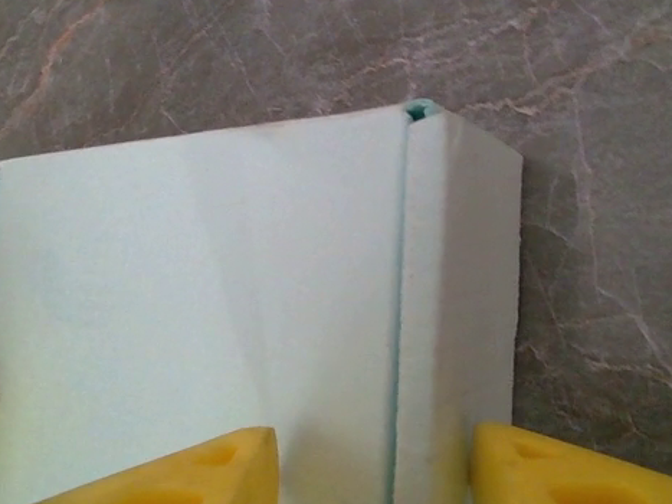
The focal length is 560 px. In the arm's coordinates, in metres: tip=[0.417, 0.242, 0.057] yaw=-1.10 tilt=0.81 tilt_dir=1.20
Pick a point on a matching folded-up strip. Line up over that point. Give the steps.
Matching folded-up strip: at (458, 288)
Where the gripper would land: (372, 450)
Error right in the picture ≈ 0.012 m
Error up in the picture ≈ 0.026 m
Picture right, in the arm's axes = (cos(yaw), sin(yaw)) = (cos(-1.10), sin(-1.10)) = (0.454, -0.891)
Picture up, in the arm's axes = (-sin(yaw), cos(yaw)) = (0.891, 0.454)
Move = error right × picture right + error up × picture up = 0.012 × (0.454, -0.891) + 0.026 × (0.891, 0.454) = (0.029, 0.001) m
Target = tip + move = (0.417, 0.242) + (0.029, 0.001) = (0.446, 0.243) m
Length of the move = √(0.029² + 0.001²) = 0.029 m
Lined up already (within 0.02 m)? 0.029 ≥ 0.02, so no
